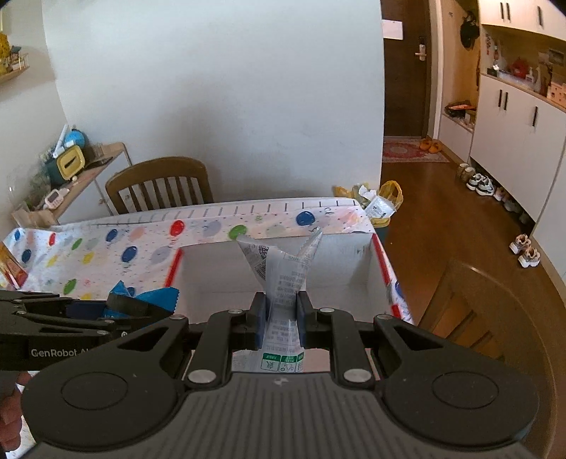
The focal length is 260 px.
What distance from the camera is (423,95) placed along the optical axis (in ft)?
7.17

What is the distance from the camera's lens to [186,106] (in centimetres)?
102.0

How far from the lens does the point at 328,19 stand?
765 mm

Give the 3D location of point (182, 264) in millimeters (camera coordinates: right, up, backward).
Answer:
(-138, -41, -355)

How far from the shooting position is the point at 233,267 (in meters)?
0.38

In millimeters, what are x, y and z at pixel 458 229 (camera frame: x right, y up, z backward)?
(1187, 44, -1469)

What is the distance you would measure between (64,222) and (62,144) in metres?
0.52

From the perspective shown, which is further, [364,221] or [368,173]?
[368,173]

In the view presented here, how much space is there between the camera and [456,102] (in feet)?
6.47

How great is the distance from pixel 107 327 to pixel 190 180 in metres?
0.82

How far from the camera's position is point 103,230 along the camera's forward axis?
60.3cm

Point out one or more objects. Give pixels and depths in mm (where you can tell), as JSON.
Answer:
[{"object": "blue packet", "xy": [151, 298]}, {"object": "white snack packet", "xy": [283, 279], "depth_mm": 135}, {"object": "wooden chair", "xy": [159, 188], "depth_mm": 938}]

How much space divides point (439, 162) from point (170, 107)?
232.1cm

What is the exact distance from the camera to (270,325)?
0.13m

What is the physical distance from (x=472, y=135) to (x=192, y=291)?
2441 millimetres

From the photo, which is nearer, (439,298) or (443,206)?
(439,298)

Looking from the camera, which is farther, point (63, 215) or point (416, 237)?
point (416, 237)

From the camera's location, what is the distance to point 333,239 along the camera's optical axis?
0.34m
